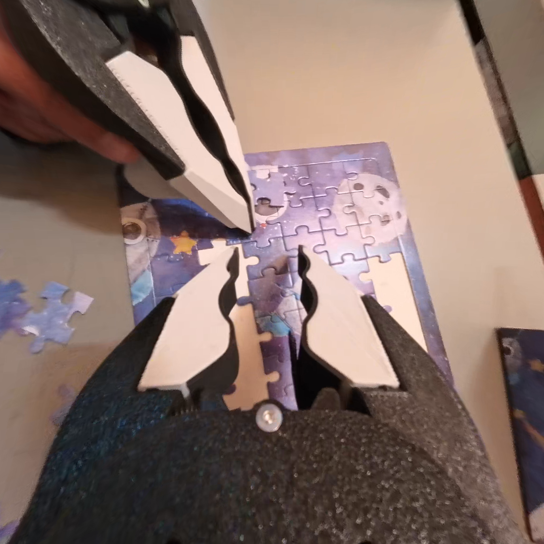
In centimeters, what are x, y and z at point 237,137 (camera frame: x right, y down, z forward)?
(-2.1, -8.1, 13.7)

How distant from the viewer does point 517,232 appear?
203 millimetres

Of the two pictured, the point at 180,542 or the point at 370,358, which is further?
the point at 370,358

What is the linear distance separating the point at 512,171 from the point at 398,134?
11.7 centimetres

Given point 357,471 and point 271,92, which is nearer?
point 357,471

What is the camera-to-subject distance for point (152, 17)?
96 mm

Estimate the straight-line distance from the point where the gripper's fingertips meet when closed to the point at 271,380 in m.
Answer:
0.089

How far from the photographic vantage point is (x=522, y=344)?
0.171 meters

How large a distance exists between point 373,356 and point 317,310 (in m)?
0.025

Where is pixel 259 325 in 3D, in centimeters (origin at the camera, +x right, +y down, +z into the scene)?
(-0.9, 3.8, 15.9)

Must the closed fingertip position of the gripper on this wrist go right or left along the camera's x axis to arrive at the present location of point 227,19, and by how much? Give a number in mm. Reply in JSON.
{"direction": "left", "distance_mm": 37}

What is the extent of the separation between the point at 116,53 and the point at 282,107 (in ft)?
0.452

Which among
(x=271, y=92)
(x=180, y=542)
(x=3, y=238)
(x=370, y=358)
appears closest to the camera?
(x=180, y=542)

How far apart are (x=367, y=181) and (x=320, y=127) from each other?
60 mm

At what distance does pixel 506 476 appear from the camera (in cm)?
16.9

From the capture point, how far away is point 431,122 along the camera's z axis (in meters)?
0.207

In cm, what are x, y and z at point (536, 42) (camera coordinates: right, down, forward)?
(28.1, -24.4, 24.3)

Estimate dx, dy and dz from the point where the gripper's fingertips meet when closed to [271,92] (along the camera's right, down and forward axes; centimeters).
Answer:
(0.0, -13.3, 3.5)

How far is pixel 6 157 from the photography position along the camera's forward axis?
0.493 ft

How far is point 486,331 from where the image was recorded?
0.184 m

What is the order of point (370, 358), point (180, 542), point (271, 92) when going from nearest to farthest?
point (180, 542) → point (370, 358) → point (271, 92)

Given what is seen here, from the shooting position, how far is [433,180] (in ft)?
0.650

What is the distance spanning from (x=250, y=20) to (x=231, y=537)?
0.992ft

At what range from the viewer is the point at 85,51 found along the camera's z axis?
0.071 m

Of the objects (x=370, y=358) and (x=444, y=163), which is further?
(x=444, y=163)

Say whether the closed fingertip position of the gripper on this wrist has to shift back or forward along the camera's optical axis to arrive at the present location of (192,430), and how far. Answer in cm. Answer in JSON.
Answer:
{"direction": "back", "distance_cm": 10.3}

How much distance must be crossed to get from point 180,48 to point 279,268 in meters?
0.127
